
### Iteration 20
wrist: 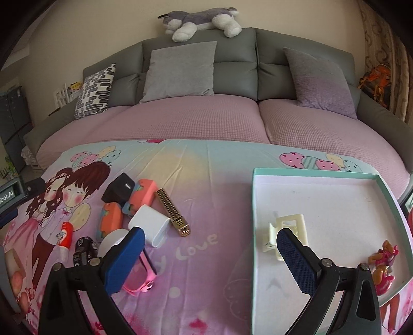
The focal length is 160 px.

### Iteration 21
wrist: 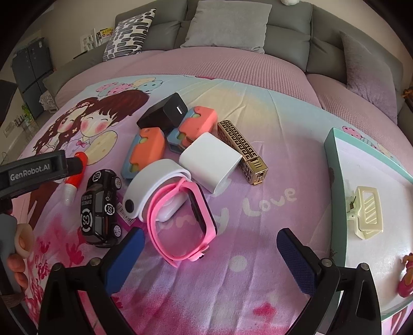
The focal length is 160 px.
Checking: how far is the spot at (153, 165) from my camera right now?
109 mm.

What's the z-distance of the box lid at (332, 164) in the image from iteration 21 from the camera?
140 mm.

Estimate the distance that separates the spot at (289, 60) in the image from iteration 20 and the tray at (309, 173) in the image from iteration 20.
787 mm.

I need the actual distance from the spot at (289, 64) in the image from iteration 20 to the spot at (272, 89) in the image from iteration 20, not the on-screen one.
196 mm.

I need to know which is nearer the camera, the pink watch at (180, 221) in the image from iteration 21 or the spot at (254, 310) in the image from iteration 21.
The spot at (254, 310) in the image from iteration 21.

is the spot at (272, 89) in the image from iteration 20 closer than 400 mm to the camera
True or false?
False.

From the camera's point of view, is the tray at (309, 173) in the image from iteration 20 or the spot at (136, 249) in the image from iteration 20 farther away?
The tray at (309, 173) in the image from iteration 20.

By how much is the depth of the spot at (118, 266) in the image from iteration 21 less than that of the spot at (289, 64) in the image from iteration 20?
530 mm.

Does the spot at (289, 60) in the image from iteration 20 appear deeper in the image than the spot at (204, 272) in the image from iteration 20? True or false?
True.

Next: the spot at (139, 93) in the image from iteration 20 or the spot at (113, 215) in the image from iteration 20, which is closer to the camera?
The spot at (113, 215) in the image from iteration 20.

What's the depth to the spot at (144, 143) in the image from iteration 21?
156 mm.

